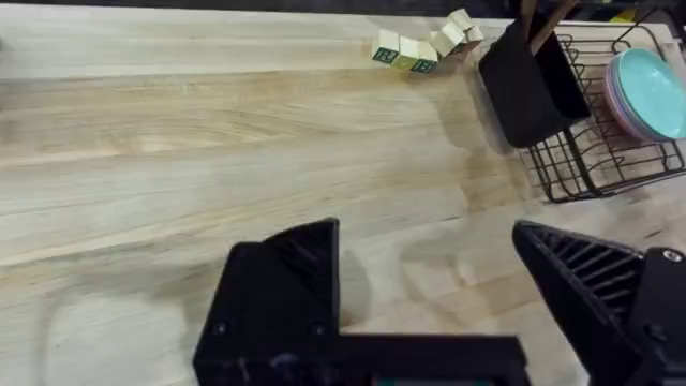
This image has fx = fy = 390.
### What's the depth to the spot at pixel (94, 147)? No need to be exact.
39 centimetres

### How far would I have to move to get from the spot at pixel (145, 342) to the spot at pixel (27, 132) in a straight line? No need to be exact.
23 centimetres

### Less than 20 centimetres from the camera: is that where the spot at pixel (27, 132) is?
no

